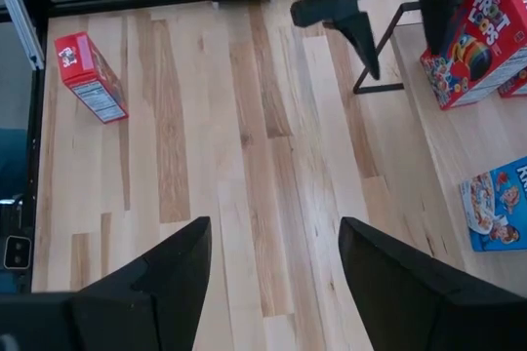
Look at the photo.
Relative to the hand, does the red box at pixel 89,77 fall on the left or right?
Left.
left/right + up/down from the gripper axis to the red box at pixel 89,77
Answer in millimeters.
Left by 216mm, up by 34mm.
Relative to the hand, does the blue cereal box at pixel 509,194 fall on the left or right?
Right.
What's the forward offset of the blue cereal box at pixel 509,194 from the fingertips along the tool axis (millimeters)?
149mm.
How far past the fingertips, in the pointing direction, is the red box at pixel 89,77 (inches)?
13in.
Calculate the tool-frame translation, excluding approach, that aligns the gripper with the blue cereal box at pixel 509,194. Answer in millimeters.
Right by 213mm, down by 51mm.
